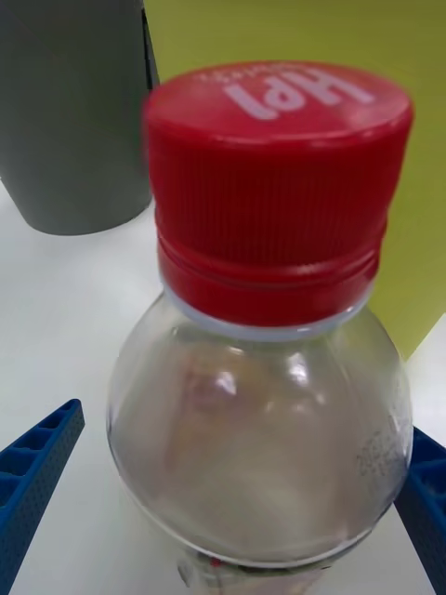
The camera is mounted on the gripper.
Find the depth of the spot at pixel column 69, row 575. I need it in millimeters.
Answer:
about 183 mm
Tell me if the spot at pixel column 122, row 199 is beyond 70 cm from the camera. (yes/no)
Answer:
no
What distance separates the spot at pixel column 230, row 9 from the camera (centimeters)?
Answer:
about 10.1 cm
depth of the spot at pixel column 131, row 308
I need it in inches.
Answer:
about 12.5 in
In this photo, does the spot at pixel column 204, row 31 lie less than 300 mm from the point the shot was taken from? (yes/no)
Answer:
yes
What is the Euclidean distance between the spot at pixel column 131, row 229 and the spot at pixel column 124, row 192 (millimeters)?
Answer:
about 39 mm
